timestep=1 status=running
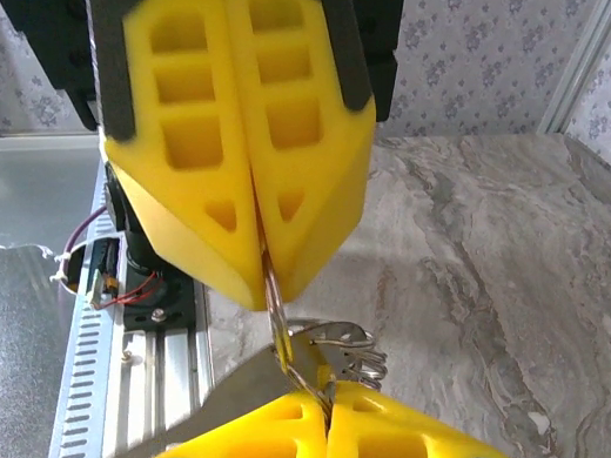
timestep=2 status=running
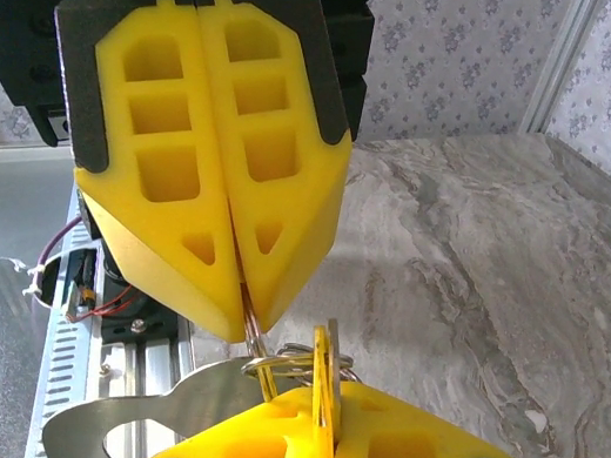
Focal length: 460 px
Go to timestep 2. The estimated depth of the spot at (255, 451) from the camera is 7 centimeters.
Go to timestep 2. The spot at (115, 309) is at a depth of 46 centimeters.
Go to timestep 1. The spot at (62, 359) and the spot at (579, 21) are 95 centimeters apart.
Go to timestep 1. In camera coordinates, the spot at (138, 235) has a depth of 47 centimeters.
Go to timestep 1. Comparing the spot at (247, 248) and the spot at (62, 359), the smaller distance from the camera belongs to the spot at (247, 248).
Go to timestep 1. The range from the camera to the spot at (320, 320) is 44 centimeters.
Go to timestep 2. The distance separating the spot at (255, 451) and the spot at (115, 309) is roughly 43 centimeters.
